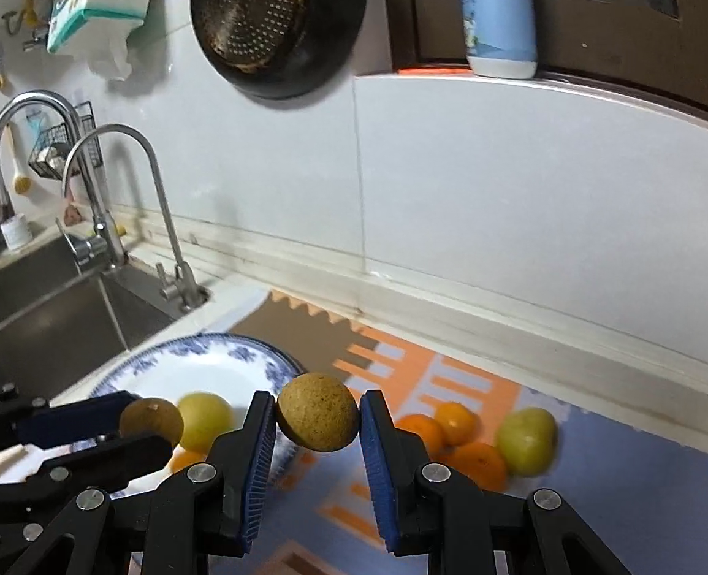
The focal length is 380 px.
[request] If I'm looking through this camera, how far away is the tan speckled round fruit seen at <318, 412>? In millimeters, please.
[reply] 108 millimeters.
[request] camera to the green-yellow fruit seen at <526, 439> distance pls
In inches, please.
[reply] 8.5 inches.
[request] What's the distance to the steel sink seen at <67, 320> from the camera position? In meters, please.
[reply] 0.565 meters.
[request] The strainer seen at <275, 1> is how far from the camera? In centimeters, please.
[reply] 25.2 centimeters.
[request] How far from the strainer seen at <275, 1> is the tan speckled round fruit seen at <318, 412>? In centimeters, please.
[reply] 32.2 centimeters.
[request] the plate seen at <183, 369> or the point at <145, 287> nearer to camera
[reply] The plate seen at <183, 369>.
